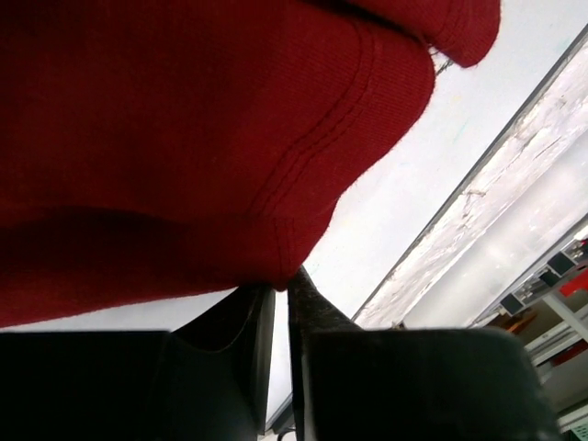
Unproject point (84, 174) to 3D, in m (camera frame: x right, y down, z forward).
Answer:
(-0.044, -0.011, 0.073)

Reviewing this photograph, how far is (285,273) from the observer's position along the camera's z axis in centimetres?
12.6

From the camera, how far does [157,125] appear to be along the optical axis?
7.0 centimetres

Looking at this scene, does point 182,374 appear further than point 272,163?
No

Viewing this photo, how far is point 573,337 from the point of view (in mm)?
1568

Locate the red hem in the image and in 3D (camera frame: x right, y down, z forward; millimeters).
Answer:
(276, 262), at (-7, 12, 121)

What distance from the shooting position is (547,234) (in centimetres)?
48.9

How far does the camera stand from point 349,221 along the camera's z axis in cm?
16.0

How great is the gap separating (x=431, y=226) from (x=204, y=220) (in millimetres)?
157

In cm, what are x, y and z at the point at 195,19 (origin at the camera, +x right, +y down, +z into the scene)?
(-1.6, -3.2, 5.6)

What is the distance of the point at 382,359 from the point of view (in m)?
0.032

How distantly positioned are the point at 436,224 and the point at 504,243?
9.12 inches

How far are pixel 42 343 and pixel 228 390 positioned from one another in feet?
0.134

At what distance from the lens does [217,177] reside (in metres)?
0.086

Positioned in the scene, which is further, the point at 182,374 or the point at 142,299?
the point at 142,299

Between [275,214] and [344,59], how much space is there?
0.051 m

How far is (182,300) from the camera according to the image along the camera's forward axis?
138mm

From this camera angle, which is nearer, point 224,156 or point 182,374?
point 182,374
